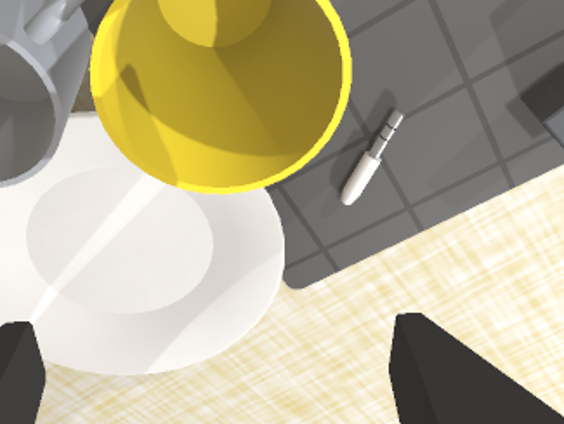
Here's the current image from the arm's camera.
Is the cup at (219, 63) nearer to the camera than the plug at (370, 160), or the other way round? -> The nearer one is the cup.
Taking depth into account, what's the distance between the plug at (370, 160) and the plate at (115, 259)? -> My estimate is 16.7 centimeters.
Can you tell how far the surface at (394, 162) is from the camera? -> Its depth is about 37.8 centimeters.
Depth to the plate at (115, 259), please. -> Roughly 39.2 centimeters.
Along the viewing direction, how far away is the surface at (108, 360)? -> I'd estimate 42.6 centimeters.
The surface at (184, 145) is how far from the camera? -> Looks like 25.4 centimeters.
